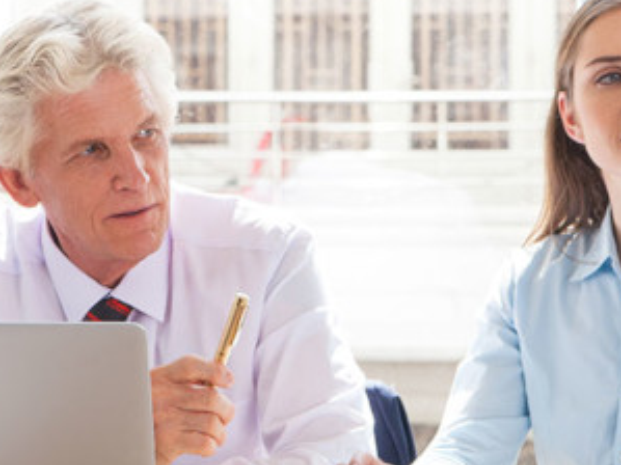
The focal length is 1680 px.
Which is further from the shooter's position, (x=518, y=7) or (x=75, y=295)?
(x=518, y=7)

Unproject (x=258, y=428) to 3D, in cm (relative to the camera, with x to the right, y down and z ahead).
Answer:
(-7, 28, 240)

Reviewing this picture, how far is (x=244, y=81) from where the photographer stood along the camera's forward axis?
3.44m

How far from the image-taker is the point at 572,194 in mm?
2558

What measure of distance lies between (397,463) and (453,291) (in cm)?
102

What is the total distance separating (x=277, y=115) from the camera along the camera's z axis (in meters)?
3.44

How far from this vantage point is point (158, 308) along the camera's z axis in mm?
2420

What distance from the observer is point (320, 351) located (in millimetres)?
2351

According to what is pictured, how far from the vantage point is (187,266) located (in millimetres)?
2451

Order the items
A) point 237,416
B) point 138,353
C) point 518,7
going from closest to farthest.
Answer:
point 138,353, point 237,416, point 518,7

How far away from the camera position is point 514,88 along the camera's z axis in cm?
342

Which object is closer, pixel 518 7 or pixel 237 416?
pixel 237 416

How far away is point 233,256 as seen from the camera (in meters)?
2.45

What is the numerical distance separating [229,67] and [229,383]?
5.34ft

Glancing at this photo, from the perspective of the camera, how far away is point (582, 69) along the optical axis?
2446 millimetres

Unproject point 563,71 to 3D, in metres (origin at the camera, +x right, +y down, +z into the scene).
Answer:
(0.38, -0.24, 2.52)

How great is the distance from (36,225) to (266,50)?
1.03m

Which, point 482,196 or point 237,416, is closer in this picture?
point 237,416

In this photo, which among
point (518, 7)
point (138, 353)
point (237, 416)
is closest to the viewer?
point (138, 353)

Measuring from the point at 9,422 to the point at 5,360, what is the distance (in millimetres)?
63

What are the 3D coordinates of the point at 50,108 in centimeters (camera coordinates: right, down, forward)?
(-37, -18, 240)

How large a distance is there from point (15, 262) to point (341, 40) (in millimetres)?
1148

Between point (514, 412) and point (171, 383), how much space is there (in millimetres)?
688
